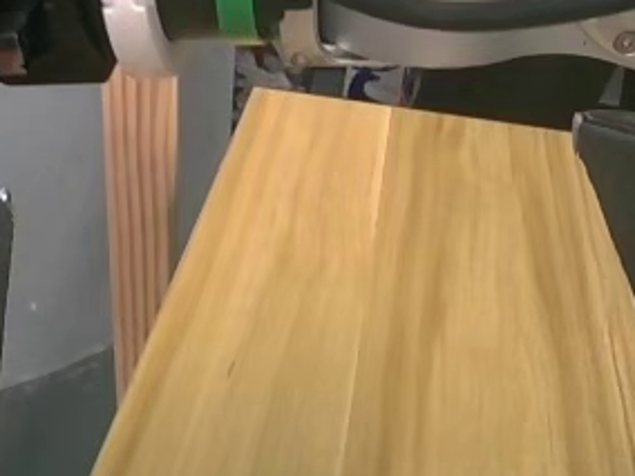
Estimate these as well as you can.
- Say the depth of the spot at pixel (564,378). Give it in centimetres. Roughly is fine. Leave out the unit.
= 44
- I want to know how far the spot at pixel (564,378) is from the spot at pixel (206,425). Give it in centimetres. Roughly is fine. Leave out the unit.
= 17
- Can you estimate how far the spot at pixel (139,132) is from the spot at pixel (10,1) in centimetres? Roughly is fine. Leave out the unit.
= 36
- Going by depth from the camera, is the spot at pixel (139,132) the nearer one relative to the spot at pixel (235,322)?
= no
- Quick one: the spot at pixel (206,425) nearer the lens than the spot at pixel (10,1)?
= no
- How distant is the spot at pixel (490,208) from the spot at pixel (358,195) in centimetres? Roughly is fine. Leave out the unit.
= 8
